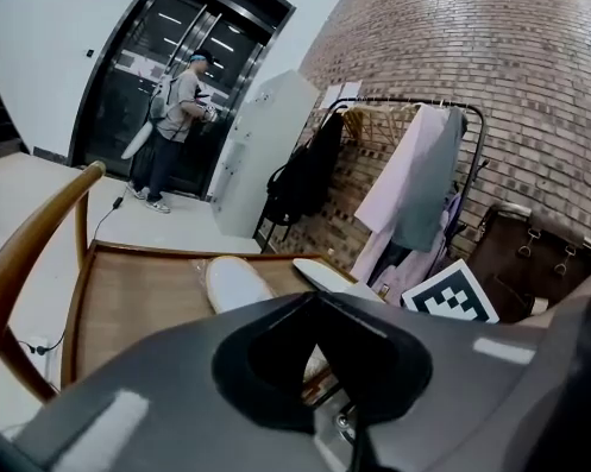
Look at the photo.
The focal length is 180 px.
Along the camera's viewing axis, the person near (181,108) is 1.22 m out.
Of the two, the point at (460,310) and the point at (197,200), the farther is the point at (197,200).
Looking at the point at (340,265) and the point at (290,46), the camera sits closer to the point at (340,265).
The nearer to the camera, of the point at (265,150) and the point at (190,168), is the point at (265,150).
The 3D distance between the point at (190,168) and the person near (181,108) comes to 1.14 m.
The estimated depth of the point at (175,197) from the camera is 2.13 m.
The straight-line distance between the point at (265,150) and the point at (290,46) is 1.93 m.
